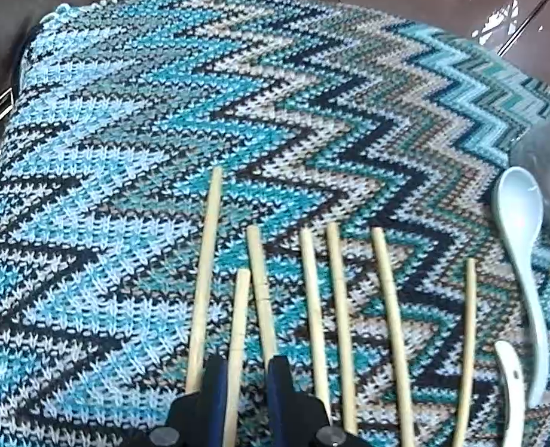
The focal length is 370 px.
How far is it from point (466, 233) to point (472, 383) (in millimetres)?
86

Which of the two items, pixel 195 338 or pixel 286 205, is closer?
pixel 195 338

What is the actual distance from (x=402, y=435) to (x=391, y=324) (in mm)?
52

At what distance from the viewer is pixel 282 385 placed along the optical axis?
99mm

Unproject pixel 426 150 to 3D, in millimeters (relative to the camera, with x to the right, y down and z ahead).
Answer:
(95, -48, 215)

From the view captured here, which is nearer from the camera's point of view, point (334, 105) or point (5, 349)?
point (5, 349)

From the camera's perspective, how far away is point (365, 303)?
0.161 m

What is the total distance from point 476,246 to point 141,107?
8.03 inches

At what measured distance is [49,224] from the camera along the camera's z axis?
14.2 centimetres

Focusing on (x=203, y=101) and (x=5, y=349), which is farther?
(x=203, y=101)

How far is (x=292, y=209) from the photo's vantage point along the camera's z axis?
0.173m

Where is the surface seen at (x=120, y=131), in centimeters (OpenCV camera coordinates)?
(-7.6, -4.8, 16.9)

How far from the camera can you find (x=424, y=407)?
0.146m

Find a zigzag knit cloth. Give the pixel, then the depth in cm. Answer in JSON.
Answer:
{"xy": [134, 137], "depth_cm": 16.9}

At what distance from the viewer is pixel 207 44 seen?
0.692ft

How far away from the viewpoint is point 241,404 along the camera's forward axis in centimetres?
13.1

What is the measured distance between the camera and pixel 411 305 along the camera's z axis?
16.7cm

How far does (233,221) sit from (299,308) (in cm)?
4.8
